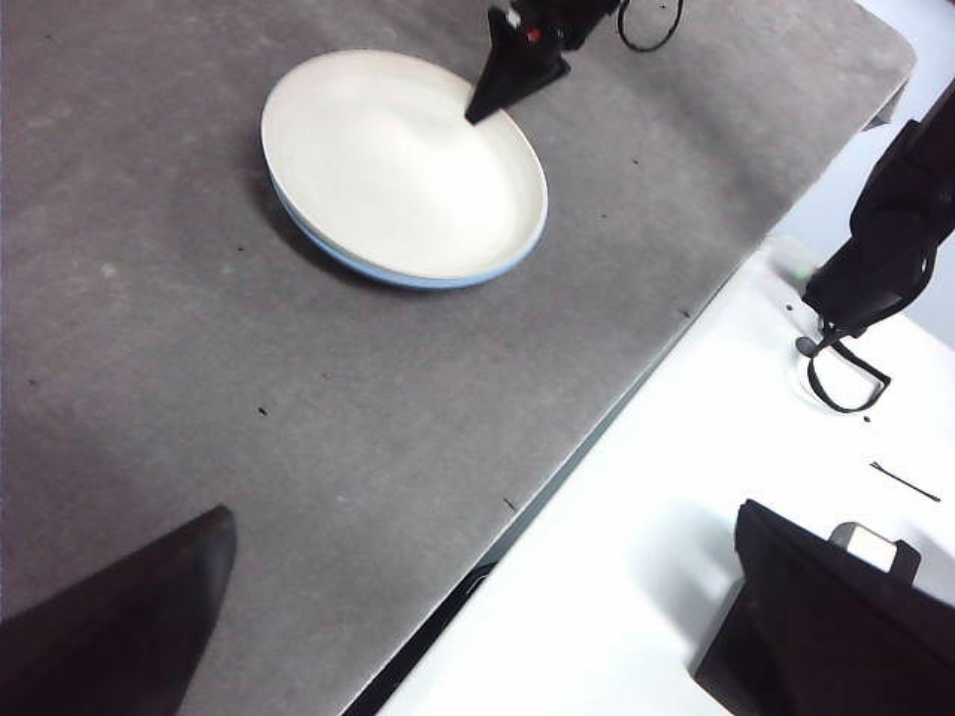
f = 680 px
Q1. For a two-finger grasp, how wide is the white plate at [433, 200]? In inches, please. A rough figure will do. Write numbers in words.
A1. Eight inches.

Q2. How far away from the viewer does the white plate at [433, 200] sit? In inches, please. A rough figure will do. Write numbers in words.
A2. Twenty inches.

